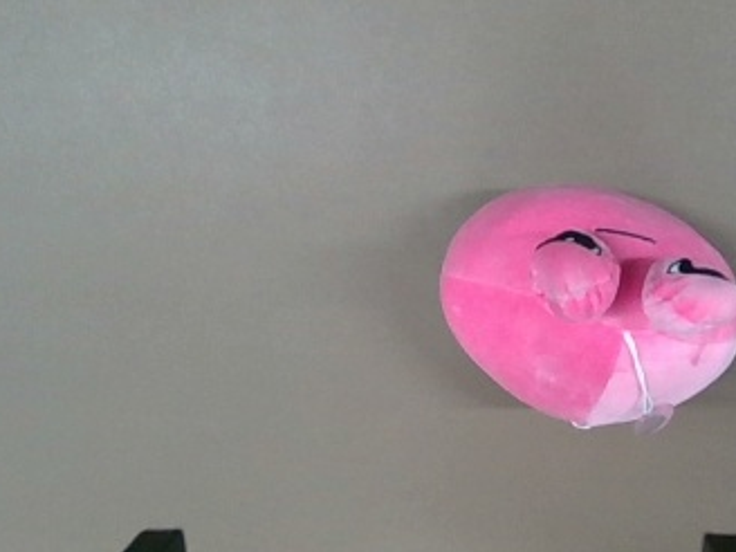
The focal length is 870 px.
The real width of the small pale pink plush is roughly 6.4 in.
